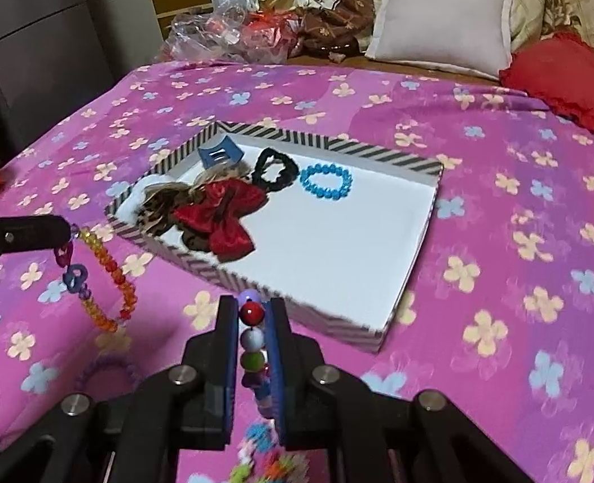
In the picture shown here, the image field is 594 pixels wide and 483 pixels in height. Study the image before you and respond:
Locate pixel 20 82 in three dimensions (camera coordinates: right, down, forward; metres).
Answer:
(-1.061, -0.614, 0.915)

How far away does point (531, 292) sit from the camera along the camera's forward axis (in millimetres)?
271

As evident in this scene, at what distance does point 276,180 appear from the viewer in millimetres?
404

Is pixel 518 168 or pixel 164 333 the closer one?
pixel 164 333

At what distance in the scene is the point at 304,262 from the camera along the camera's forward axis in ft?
1.074

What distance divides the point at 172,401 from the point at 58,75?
156.7 centimetres

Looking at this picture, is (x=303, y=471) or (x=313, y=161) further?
(x=313, y=161)

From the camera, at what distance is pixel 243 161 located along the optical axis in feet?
1.511

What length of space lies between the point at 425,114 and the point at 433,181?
0.184 m

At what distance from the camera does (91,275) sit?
338mm

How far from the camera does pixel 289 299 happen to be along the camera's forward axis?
0.839ft

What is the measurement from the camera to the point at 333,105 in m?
0.563

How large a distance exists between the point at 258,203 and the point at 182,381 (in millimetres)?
320

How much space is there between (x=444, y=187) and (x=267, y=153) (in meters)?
0.228

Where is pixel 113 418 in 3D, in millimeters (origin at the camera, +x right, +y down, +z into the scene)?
(-39, 41, 62)

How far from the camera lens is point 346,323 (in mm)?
241

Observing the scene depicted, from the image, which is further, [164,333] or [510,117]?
[510,117]
